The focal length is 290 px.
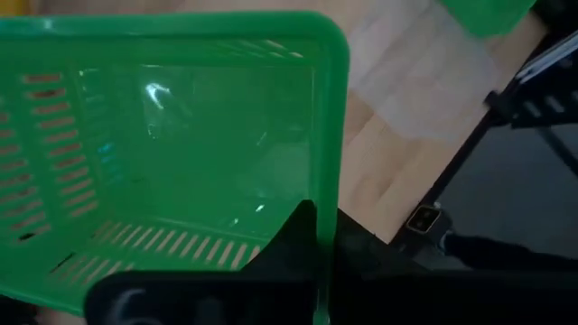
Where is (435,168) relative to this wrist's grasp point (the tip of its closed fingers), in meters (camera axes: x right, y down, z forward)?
(0.223, -0.014, 0.360)

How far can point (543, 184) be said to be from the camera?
1.688 feet

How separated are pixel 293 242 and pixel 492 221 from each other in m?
0.547

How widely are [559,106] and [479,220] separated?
265 mm

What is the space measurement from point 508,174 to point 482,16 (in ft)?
0.860

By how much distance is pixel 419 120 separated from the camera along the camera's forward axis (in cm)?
46.3

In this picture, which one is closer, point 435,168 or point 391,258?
point 391,258

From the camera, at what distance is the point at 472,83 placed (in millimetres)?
485

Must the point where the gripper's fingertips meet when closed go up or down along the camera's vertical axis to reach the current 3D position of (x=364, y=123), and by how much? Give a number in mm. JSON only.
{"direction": "up", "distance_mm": 83}

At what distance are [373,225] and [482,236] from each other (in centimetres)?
20.3

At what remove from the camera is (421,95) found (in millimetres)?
463

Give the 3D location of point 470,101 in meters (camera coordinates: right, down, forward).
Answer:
(0.300, -0.107, 0.484)

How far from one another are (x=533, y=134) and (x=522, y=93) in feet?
0.248

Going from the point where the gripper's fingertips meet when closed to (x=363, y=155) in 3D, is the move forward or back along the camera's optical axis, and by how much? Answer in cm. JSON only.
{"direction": "forward", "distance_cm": 33.2}

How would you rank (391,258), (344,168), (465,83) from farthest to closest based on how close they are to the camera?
(465,83)
(344,168)
(391,258)

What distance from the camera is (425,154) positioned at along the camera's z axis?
466 millimetres

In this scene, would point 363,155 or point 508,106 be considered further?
point 508,106

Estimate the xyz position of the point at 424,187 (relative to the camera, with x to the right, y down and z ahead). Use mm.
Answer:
(213, 35, 466)

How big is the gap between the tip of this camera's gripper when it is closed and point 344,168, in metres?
0.333

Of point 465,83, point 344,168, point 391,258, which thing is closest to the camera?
point 391,258

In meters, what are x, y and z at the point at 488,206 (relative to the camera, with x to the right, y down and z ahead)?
(0.333, 0.069, 0.489)

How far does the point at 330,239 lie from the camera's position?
0.077m

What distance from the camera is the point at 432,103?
468 mm

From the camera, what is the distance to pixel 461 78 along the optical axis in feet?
1.575

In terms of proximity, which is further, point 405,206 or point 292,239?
point 405,206

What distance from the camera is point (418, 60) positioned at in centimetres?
46.2

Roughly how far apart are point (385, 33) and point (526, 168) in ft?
1.129
